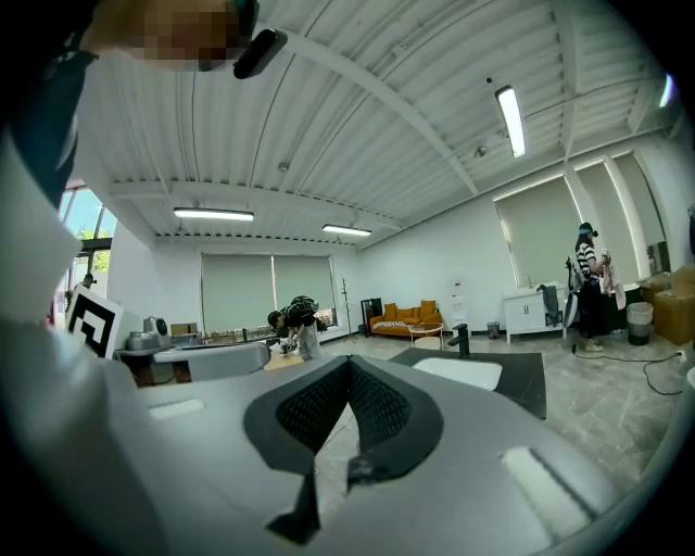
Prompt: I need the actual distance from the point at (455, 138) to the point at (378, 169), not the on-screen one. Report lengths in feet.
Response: I'd say 3ft.

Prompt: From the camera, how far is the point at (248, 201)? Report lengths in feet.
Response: 6ft from the camera.

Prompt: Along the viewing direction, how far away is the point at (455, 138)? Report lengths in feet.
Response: Somewhere near 5ft.

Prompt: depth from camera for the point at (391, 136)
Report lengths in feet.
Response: Around 5ft.

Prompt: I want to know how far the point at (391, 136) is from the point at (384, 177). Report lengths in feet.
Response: Straight line: 2ft.

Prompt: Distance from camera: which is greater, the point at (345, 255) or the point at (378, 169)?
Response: I'd go with the point at (345, 255).

